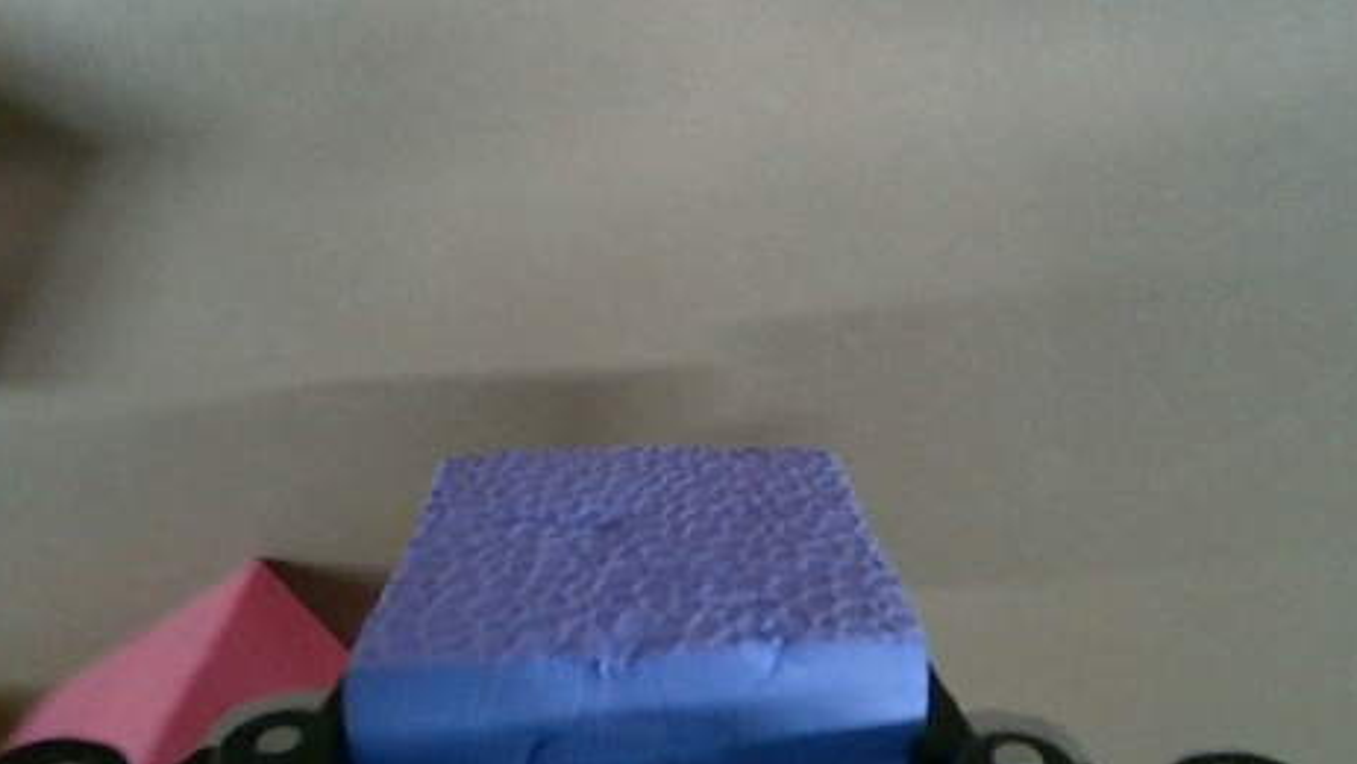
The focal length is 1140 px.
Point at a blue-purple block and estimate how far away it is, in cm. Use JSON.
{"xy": [638, 671], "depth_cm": 10.8}
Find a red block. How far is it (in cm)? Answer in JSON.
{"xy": [248, 642], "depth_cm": 21.6}
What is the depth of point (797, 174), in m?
0.214
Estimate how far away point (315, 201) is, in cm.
21.1
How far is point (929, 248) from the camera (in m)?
0.220
